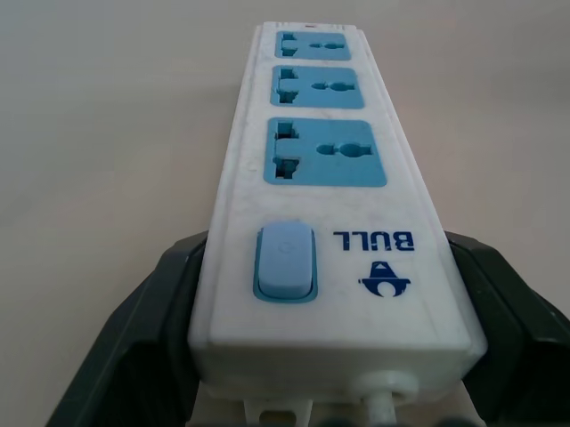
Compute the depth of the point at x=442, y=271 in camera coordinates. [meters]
0.072
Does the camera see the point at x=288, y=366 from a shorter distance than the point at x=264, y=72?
yep
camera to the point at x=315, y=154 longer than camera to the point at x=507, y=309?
yep
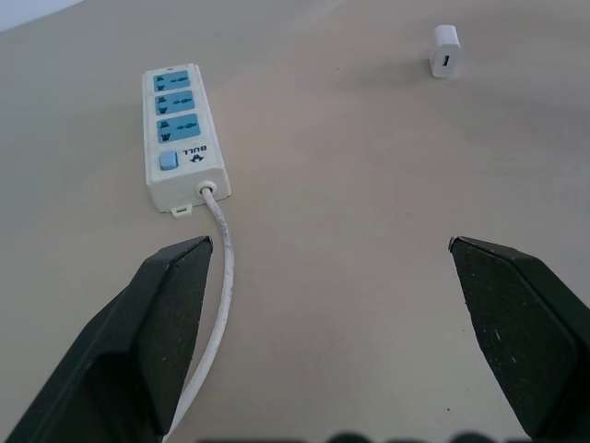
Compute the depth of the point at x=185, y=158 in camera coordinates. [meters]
0.256
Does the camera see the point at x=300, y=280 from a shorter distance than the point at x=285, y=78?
yep
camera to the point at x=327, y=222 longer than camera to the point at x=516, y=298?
yep
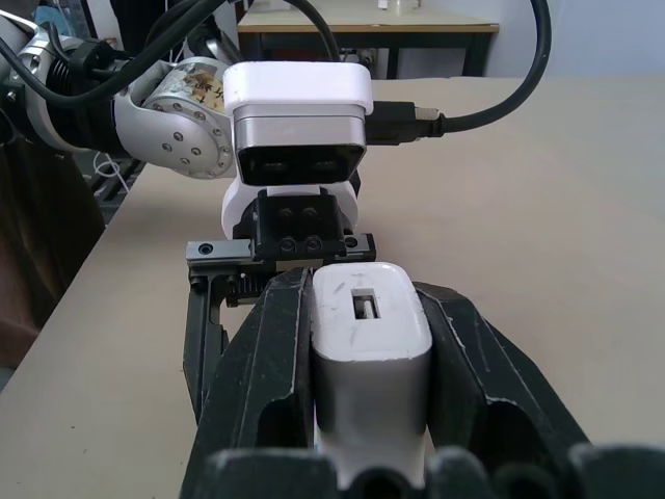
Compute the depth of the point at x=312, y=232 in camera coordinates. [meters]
0.167
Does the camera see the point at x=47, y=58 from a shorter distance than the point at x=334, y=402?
nope
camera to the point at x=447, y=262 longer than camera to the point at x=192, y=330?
yep
